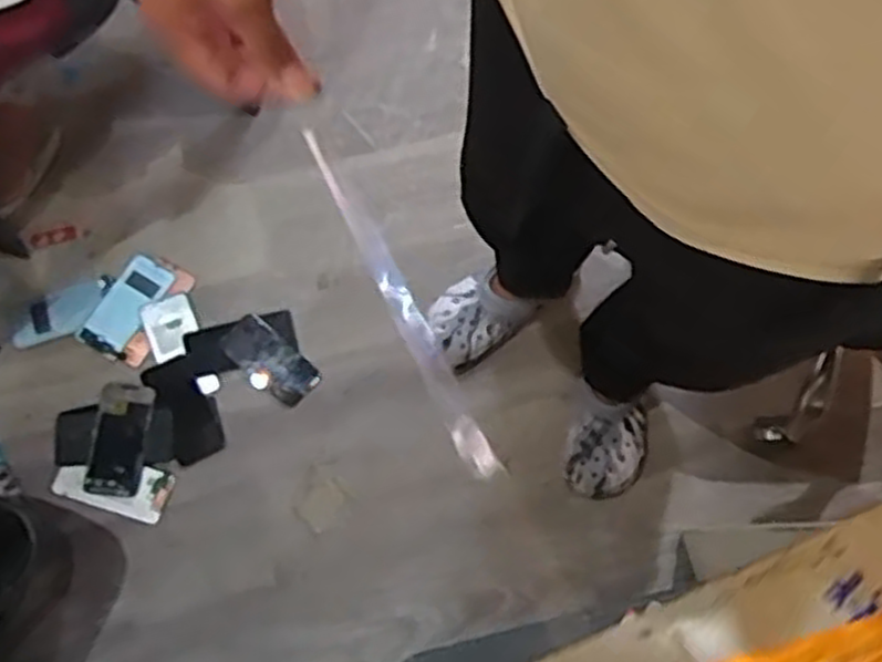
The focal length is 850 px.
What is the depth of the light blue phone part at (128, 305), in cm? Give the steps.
Edges: (158, 261), (95, 351)
Physical size ≈ 16.6 cm
Size in the image = sqrt((158 - 95)^2 + (351 - 261)^2) = 110 px
Distance from the camera = focal length * physical size / size in the image = 850 * 16.6 / 110 = 128.3 cm
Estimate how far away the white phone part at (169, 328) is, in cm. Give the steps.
Edges: (163, 298), (183, 355)
Physical size ≈ 9.1 cm
Size in the image = sqrt((183 - 163)^2 + (355 - 298)^2) = 60 px
Distance from the camera = focal length * physical size / size in the image = 850 * 9.1 / 60 = 128.9 cm
